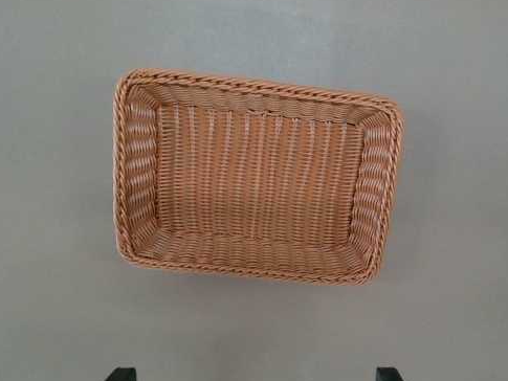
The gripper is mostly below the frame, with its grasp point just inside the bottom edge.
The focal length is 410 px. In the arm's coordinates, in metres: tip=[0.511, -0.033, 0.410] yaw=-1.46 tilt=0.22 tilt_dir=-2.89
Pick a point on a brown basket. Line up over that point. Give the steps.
Brown basket: at (250, 177)
Where the gripper would land: (265, 179)
Offset right in the image: about -0.019 m
Offset up in the image: about 0.003 m
Image right, in the arm's axes = (cos(yaw), sin(yaw)) = (cos(-1.46), sin(-1.46)) = (0.111, -0.994)
Image up, in the arm's axes = (-sin(yaw), cos(yaw)) = (0.994, 0.111)
Move = offset right * image right + offset up * image up = -0.019 * (0.111, -0.994) + 0.003 * (0.994, 0.111) = (0.001, 0.019) m
Goal = tip + move = (0.511, -0.033) + (0.001, 0.019) = (0.512, -0.014) m
Length of the move = sqrt(0.001^2 + 0.019^2) = 0.019 m
Lined up to begin with (within 0.02 m)? 0.019 < 0.02, so yes
